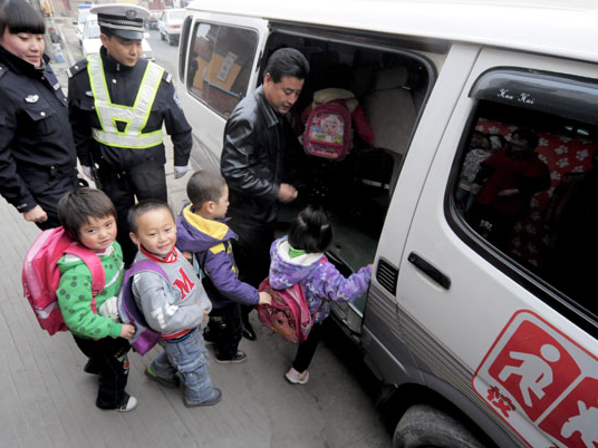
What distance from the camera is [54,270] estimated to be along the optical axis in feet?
4.59

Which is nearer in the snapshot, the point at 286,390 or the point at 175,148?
the point at 286,390

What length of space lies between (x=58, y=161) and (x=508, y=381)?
8.21 ft

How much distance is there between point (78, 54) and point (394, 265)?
17216 millimetres

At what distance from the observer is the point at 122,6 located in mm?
2274

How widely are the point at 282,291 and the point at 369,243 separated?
1.32 metres

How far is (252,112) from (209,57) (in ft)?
4.89

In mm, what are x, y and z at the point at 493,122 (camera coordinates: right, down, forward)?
(644, -339, 1223)

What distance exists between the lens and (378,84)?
10.1ft

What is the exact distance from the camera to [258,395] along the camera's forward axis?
7.20 feet

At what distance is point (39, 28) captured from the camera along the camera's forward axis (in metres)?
1.87

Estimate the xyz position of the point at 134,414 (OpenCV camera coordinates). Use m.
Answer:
(-0.94, 1.08, 2.03)

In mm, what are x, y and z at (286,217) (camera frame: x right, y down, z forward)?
(-116, -55, 3195)

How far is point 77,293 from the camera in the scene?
139 centimetres

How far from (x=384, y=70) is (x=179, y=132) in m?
1.74

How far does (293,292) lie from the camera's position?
6.01ft

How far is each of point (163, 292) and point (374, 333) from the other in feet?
3.36

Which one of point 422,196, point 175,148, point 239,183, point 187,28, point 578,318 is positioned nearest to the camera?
point 578,318

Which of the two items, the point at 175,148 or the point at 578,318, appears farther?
the point at 175,148

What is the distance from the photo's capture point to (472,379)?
1318mm

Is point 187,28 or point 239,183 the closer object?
point 239,183

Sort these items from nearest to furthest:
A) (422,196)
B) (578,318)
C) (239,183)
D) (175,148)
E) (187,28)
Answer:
1. (578,318)
2. (422,196)
3. (239,183)
4. (175,148)
5. (187,28)

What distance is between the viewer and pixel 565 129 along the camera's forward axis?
1087 millimetres
